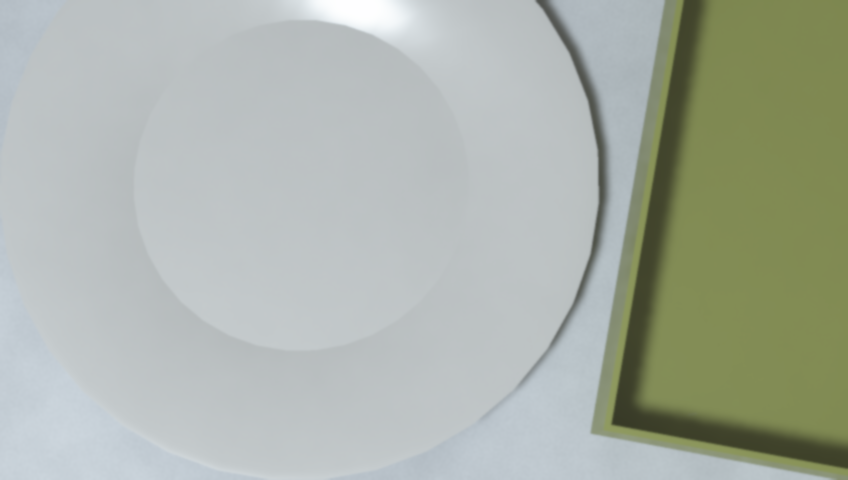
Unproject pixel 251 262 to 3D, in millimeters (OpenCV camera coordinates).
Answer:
(-58, 8, 585)

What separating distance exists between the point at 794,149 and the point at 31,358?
10.58 inches

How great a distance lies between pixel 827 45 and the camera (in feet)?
1.959

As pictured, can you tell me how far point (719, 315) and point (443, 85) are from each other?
0.400 feet

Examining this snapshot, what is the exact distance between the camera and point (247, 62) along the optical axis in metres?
0.595

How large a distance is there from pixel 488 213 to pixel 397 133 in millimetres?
42

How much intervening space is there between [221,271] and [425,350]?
74 millimetres

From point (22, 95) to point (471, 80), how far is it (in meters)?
0.151

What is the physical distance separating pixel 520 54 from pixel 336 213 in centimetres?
8.2

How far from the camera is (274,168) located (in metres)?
0.590

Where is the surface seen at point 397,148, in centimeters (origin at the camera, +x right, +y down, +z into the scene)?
(-0.9, -3.1, 59.1)

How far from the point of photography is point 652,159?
552 millimetres

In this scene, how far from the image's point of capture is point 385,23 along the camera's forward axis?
59.5 centimetres

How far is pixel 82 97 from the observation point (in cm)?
58.5

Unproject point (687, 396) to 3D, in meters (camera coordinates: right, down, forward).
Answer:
(0.088, 0.052, 0.581)

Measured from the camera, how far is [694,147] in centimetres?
59.2

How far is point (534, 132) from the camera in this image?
0.584m

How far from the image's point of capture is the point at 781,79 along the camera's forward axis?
1.953 feet
